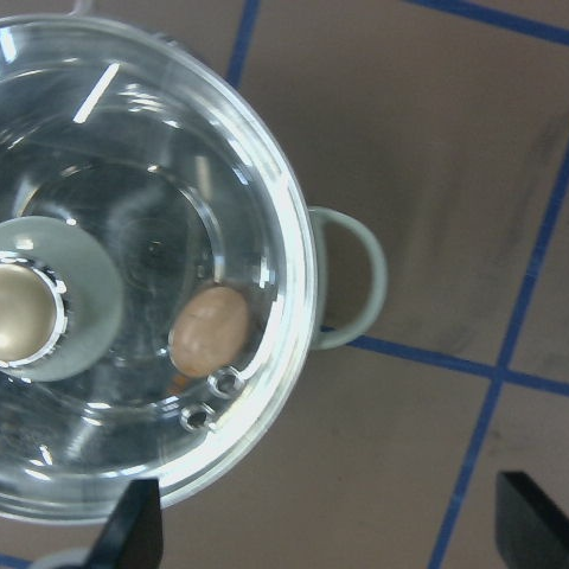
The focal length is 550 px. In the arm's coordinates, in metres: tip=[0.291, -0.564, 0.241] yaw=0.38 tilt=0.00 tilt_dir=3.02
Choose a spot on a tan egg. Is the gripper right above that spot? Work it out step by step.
Tan egg: at (210, 331)
Spot straight below the gripper: (301, 335)
Error right in the picture ≈ -0.052 m
Error up in the picture ≈ 0.022 m
Picture right, in the arm's axes = (cos(yaw), sin(yaw)) = (cos(0.38), sin(0.38)) = (0.929, 0.371)
Picture up, in the arm's axes = (-sin(yaw), cos(yaw)) = (-0.371, 0.929)
Move = error right · picture right + error up · picture up = -0.052 · (0.929, 0.371) + 0.022 · (-0.371, 0.929) = (-0.056, 0.001) m
Target = tip + move = (0.291, -0.564) + (-0.056, 0.001) = (0.235, -0.563) m
Distance to move = √((-0.056)² + 0.001²) = 0.056 m
Lined up (within 0.02 m)? 0.056 ≥ 0.02, so no
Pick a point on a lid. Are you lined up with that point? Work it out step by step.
Lid: at (109, 277)
Spot straight below the gripper: (301, 335)
Error right in the picture ≈ -0.084 m
Error up in the picture ≈ 0.056 m
Picture right, in the arm's axes = (cos(yaw), sin(yaw)) = (cos(0.38), sin(0.38)) = (0.929, 0.371)
Picture up, in the arm's axes = (-sin(yaw), cos(yaw)) = (-0.371, 0.929)
Move = error right · picture right + error up · picture up = -0.084 · (0.929, 0.371) + 0.056 · (-0.371, 0.929) = (-0.099, 0.021) m
Target = tip + move = (0.291, -0.564) + (-0.099, 0.021) = (0.192, -0.543) m
Distance to move = √((-0.099)² + 0.021²) = 0.101 m
Lined up (within 0.02 m)? 0.101 ≥ 0.02, so no
